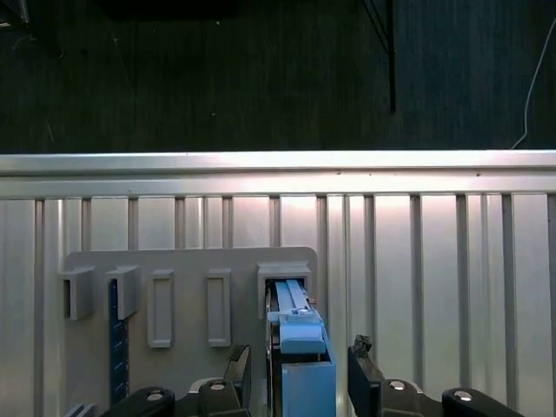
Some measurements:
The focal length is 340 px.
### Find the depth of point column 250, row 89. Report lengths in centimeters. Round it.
110 cm

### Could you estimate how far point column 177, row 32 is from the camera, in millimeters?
1105 mm

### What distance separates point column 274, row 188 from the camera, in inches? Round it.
11 in

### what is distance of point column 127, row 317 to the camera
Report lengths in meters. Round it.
0.27 m

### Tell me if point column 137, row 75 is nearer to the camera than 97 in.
yep

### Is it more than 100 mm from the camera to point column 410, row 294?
yep

